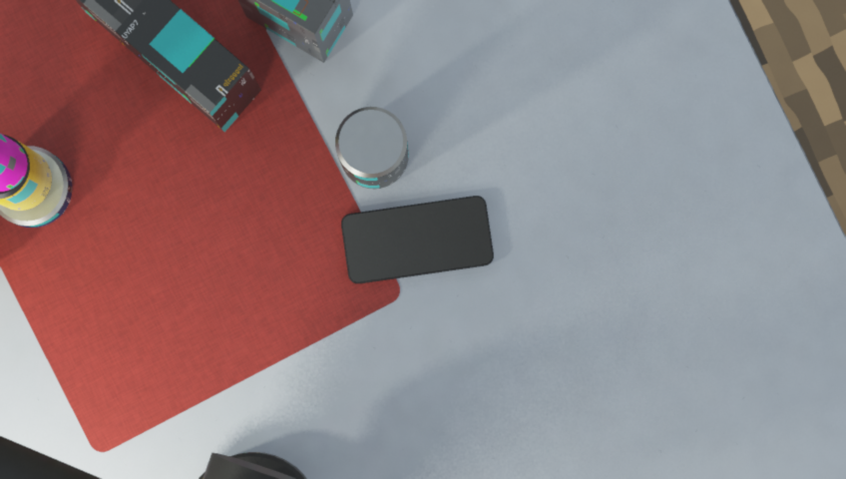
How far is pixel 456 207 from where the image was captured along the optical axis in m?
2.121

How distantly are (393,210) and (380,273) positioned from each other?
0.070 meters

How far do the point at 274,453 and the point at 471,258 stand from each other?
0.967 ft

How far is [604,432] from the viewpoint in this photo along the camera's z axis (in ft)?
6.919

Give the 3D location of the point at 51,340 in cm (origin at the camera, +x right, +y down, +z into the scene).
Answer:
(-39.8, 10.8, 212.1)

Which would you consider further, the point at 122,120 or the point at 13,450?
the point at 122,120

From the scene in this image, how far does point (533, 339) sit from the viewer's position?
2118mm

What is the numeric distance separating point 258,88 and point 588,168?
1.194 ft

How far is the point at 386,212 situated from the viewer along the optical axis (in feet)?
6.960

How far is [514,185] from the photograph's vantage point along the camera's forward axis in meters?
2.132

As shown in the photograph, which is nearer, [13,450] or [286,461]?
[13,450]

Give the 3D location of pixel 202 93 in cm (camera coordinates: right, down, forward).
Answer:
(-22.3, -14.8, 200.0)

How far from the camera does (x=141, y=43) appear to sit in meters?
2.005

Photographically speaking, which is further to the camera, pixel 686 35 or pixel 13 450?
pixel 686 35

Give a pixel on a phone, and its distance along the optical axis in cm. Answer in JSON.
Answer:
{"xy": [417, 239], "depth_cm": 211.9}

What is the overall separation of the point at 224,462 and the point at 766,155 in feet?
2.195

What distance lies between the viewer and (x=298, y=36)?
2057 millimetres

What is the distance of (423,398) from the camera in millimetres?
2114
